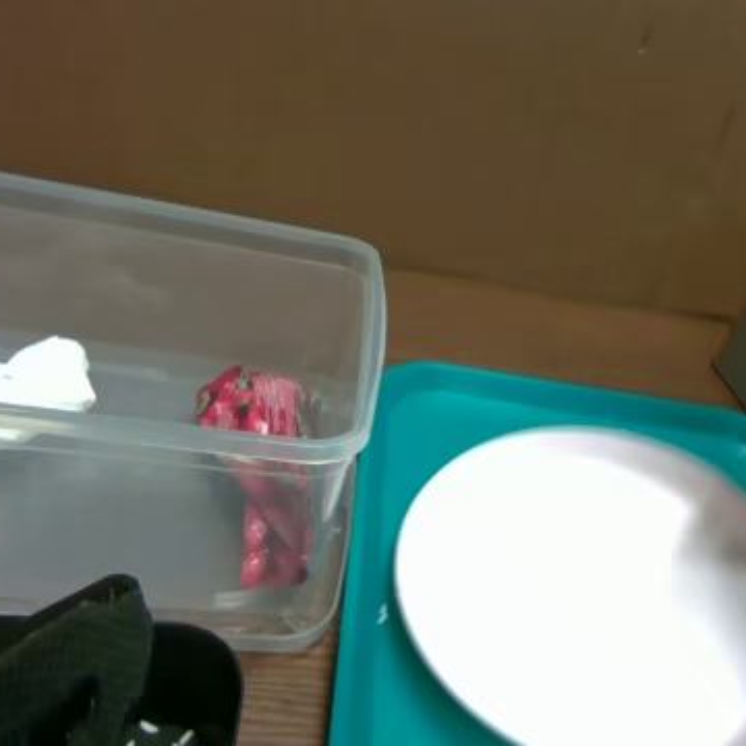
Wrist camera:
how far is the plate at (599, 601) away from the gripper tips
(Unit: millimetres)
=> About 242 mm
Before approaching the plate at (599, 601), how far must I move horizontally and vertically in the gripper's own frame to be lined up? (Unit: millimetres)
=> Right: 60 mm; down: 164 mm
